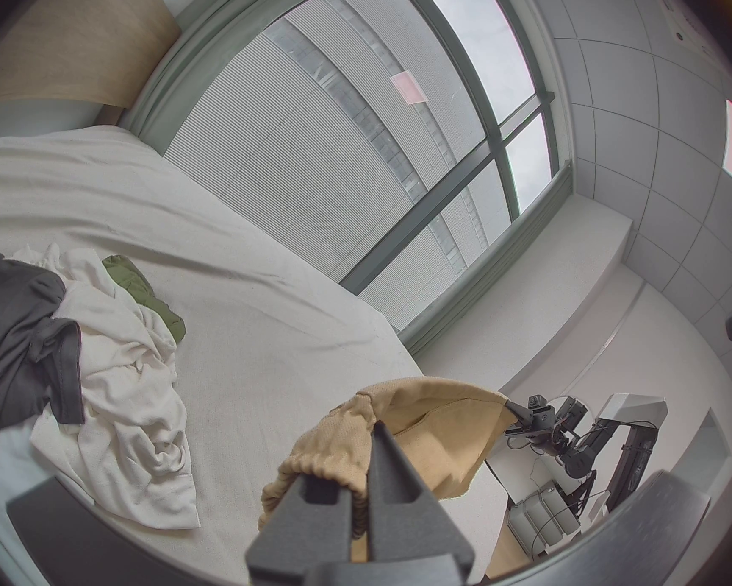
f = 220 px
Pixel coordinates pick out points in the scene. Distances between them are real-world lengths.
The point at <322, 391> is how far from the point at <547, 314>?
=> 2165 mm.
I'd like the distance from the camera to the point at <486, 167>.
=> 1477 mm.
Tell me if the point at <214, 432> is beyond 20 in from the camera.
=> No.
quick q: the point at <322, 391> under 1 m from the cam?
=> Yes.
